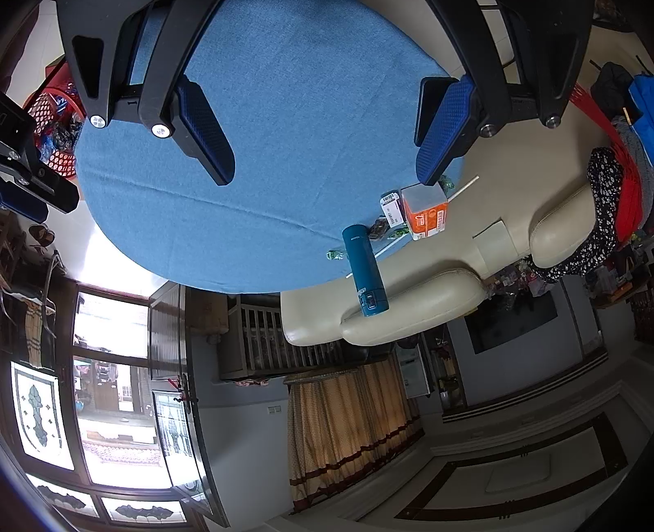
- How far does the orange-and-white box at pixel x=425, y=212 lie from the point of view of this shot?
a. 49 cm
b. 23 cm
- a
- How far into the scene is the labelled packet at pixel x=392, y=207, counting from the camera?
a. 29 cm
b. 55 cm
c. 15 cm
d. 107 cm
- b
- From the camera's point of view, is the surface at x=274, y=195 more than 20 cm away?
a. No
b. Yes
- b
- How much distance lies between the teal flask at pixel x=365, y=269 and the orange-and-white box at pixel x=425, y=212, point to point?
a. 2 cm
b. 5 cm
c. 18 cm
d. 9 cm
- c
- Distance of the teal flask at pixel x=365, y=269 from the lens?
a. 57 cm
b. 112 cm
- a
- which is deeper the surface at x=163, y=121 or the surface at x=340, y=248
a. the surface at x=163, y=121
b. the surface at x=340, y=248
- b
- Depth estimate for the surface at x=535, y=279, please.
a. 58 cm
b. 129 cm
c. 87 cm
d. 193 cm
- d
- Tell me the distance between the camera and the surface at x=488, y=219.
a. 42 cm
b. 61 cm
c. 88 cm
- b
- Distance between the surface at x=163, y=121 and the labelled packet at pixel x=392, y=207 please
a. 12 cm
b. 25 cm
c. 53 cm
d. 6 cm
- c
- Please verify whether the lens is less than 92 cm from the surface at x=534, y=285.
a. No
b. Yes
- a
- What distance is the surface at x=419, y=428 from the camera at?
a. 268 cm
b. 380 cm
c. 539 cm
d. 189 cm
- b
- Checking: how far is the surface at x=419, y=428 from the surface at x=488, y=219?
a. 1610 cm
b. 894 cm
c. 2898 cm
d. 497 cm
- d
